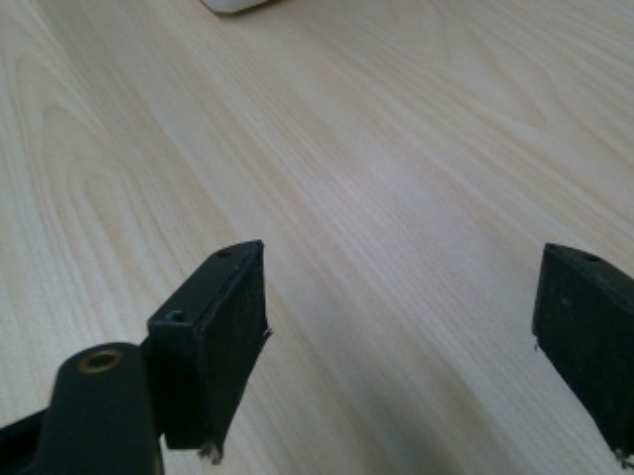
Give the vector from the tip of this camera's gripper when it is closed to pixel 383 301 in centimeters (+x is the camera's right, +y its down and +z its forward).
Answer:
(0.4, 1.4, 3.9)

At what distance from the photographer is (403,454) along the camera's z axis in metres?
0.127

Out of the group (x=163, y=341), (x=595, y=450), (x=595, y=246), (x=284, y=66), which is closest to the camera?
(x=163, y=341)

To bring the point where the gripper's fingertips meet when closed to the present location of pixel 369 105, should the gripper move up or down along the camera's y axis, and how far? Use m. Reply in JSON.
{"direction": "up", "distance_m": 0.069}

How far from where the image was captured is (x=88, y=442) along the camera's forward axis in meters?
0.053

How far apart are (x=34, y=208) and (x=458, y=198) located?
0.571ft

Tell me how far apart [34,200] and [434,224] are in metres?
0.166

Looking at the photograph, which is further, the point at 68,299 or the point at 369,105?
the point at 369,105

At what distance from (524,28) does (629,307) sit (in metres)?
0.194

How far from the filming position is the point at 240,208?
0.579ft

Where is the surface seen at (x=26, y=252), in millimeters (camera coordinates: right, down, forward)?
(-113, 6, 179)

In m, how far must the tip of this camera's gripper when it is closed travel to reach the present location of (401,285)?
0.043

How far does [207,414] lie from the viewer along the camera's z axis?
2.82 inches

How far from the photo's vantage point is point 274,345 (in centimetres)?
14.8

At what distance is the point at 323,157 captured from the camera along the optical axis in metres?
0.184

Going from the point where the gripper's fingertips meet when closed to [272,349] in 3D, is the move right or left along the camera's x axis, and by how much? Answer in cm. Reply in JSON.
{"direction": "left", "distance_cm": 3.4}

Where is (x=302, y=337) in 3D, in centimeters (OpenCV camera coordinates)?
(-0.5, 3.4, 14.8)

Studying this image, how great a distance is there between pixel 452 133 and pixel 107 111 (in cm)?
16.0

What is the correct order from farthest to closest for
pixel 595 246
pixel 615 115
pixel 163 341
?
pixel 615 115 → pixel 595 246 → pixel 163 341

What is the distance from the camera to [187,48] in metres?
0.228

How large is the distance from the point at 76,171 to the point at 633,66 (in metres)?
0.260

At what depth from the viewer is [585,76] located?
191mm

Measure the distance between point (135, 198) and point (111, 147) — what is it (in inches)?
1.31

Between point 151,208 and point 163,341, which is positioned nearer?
point 163,341

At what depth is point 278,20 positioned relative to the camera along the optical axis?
0.759 ft

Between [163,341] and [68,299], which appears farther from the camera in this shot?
[68,299]

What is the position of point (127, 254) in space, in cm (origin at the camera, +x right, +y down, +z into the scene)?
(-7.2, 0.7, 17.2)
